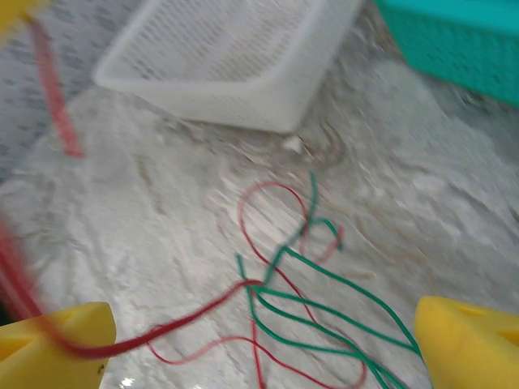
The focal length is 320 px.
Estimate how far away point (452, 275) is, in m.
0.211
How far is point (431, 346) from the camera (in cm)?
8.6
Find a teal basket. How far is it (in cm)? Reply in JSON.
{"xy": [462, 42], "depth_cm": 21.3}
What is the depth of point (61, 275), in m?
0.383
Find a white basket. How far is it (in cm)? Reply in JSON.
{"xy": [233, 62], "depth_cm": 43.0}
